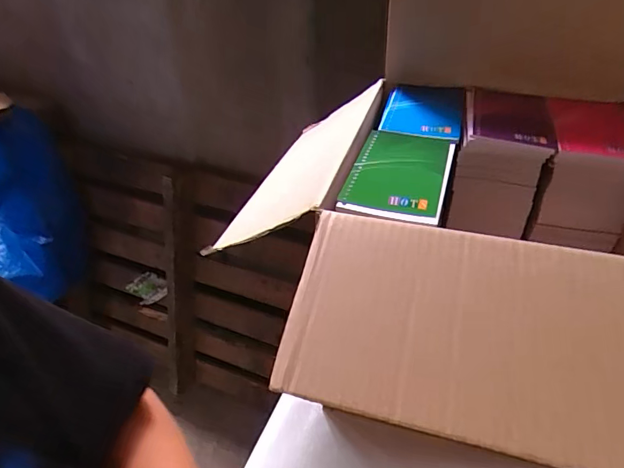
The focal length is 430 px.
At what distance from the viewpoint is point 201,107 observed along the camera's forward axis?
115.2cm

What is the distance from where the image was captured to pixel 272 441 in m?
0.49

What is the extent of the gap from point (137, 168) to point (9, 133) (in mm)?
348

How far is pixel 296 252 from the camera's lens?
1.07 meters

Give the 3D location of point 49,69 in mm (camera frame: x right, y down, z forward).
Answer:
(-701, -438, 1136)

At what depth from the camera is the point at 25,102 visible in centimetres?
115.2

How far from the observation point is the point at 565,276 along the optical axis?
28.1cm

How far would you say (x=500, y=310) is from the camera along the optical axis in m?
0.28

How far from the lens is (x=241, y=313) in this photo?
1.26 m

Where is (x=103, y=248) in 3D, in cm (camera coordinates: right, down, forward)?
(-65.2, 4.5, 133.5)

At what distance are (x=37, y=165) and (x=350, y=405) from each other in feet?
4.20

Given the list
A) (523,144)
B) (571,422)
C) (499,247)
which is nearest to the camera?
(571,422)

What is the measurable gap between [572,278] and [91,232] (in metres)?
1.35

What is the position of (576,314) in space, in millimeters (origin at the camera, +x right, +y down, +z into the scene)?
(165, 51, 269)

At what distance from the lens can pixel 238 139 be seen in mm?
1153

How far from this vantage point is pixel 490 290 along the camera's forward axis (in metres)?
0.28

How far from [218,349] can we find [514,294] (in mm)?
1171

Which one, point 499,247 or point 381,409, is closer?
point 381,409

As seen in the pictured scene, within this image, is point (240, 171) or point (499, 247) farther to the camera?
point (240, 171)

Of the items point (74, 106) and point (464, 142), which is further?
point (74, 106)

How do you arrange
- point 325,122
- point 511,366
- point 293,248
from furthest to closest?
point 293,248, point 325,122, point 511,366

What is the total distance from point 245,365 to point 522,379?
1140mm

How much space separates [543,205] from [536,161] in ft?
0.17
